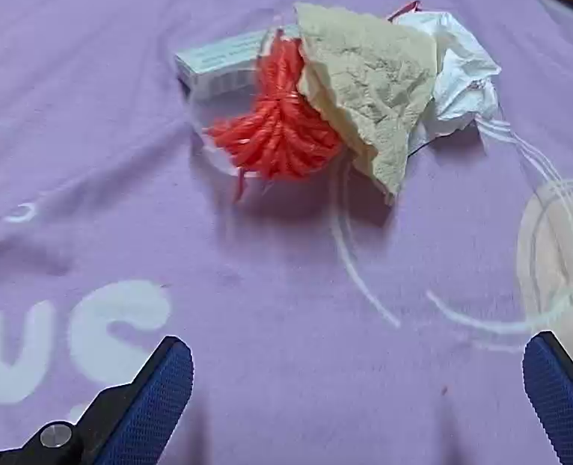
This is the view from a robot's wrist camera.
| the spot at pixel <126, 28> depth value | 10.7 in |
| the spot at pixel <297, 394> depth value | 6.4 in |
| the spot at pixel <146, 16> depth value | 11.0 in |
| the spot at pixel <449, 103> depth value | 8.4 in |
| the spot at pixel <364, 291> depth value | 7.4 in |
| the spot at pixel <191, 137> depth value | 8.7 in |
